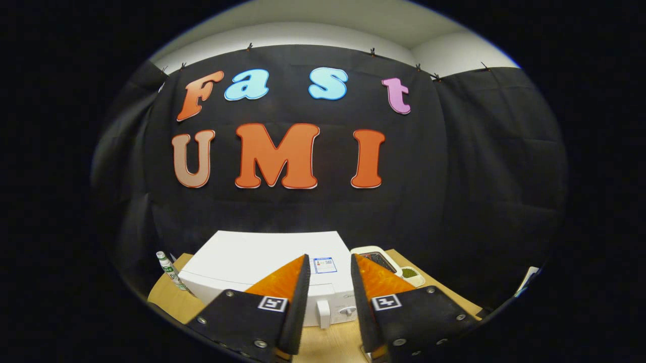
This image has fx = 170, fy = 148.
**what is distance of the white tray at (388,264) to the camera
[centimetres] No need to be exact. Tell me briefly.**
41 cm or so.

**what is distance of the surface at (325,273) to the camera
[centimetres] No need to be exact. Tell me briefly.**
28 cm or so.

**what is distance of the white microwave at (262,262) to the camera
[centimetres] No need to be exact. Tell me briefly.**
30 cm or so.

